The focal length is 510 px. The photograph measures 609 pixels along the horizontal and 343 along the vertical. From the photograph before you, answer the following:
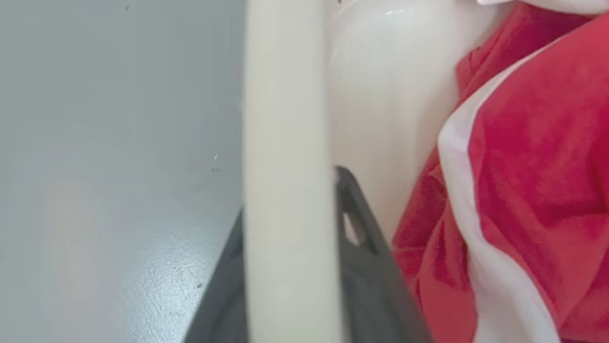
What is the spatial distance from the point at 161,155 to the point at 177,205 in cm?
2.4

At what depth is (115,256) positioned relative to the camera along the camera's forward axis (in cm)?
23.3

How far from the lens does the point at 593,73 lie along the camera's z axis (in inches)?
6.38

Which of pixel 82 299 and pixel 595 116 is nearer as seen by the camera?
pixel 595 116

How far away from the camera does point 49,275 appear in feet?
0.760

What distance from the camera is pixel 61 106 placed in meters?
0.228

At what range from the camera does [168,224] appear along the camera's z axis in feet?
0.768

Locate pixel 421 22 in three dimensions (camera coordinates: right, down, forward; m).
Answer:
(0.052, -0.066, 0.216)

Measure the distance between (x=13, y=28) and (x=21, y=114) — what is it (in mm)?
40

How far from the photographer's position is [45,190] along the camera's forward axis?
230 millimetres

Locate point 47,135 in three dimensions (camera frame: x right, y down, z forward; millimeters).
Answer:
(-117, -17, 229)

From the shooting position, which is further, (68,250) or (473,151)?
(68,250)

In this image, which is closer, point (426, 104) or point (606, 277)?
point (606, 277)

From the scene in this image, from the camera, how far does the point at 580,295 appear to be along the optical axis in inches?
6.30

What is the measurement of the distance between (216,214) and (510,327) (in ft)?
0.440

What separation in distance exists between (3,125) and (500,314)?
0.712ft

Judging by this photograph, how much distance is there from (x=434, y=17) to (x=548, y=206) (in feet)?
0.306

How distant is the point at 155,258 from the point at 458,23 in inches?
6.75

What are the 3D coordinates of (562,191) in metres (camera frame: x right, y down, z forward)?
(0.091, 0.007, 0.177)

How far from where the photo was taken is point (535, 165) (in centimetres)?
17.5

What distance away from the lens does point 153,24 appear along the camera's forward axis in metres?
0.229
